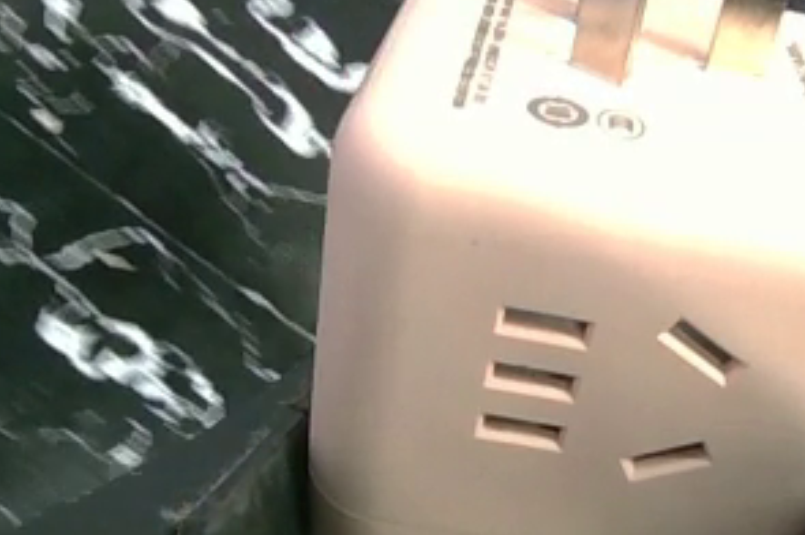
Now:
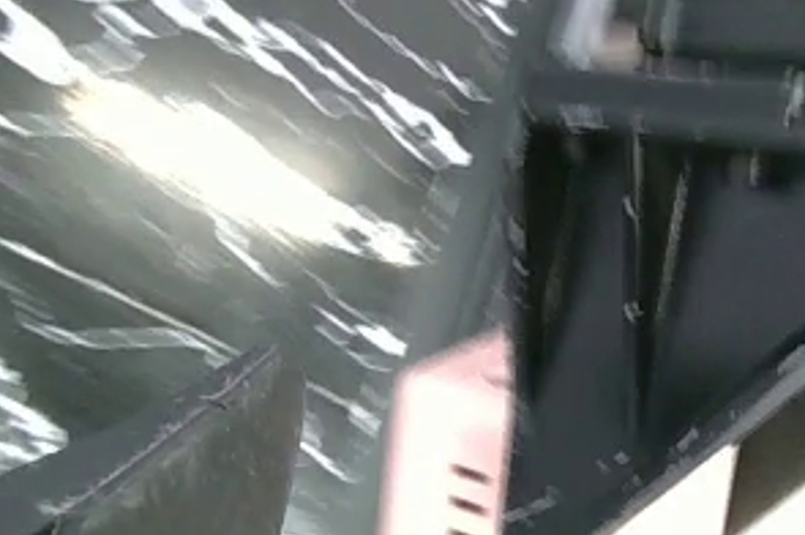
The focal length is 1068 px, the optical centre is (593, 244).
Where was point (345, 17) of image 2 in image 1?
hidden
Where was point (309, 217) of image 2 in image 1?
hidden
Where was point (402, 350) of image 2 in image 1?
hidden
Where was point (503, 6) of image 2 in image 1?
hidden
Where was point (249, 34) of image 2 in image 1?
hidden
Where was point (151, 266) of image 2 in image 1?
hidden
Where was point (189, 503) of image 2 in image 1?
on the gripper
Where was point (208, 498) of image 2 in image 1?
on the gripper
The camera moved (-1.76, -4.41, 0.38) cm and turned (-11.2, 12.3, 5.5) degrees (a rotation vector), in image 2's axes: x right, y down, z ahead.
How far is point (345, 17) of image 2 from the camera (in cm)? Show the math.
Same point in image 1: hidden, so can't triangulate
Depth by eye ≈ 50.2 cm
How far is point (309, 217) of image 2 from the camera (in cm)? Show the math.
Same point in image 1: hidden, so can't triangulate
Depth by eye ≈ 46.2 cm
